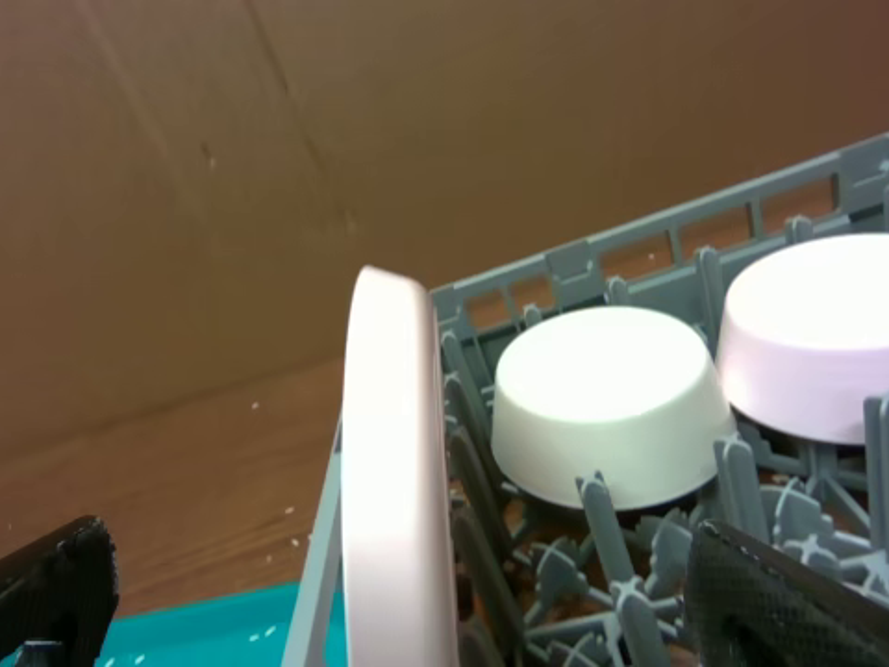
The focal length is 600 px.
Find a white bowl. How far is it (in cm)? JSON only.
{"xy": [612, 406], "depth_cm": 25.4}
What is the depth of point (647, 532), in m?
0.271
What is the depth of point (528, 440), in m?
0.275
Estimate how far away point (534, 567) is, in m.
0.292
